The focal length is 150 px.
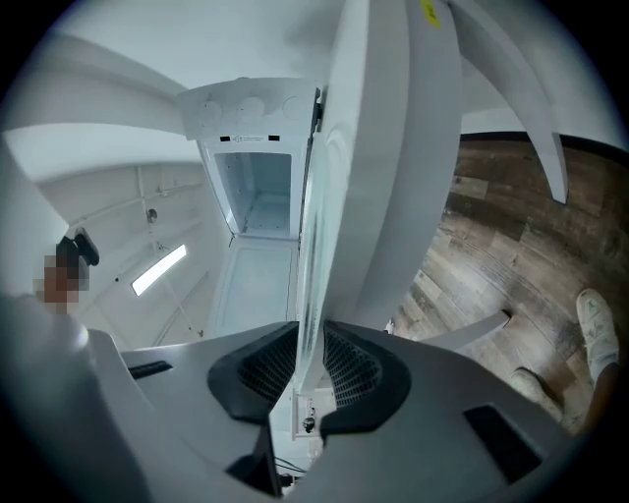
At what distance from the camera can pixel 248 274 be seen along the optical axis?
43.5 cm

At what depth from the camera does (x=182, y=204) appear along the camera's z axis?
7.917 feet

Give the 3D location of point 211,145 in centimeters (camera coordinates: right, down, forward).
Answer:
(-21.5, -22.2, 23.7)

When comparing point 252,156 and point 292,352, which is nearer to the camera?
point 292,352

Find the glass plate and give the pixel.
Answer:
[315, 246]

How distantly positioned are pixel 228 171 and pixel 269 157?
0.20 meters

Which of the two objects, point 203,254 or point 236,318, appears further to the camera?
point 203,254

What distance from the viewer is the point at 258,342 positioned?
0.07 metres

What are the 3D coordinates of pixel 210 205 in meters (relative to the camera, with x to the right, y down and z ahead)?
(-2.437, -1.066, 3.026)

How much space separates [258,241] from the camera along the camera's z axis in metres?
0.49

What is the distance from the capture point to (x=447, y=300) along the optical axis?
613mm

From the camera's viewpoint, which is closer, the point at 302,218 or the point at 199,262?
the point at 302,218

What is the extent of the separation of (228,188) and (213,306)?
0.34 m

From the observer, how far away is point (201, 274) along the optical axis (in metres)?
3.51

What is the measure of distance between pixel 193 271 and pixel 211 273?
645mm

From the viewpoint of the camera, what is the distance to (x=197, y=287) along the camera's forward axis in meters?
3.26

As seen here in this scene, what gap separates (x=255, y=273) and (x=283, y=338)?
0.39 m

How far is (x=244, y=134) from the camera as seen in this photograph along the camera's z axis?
0.692 ft
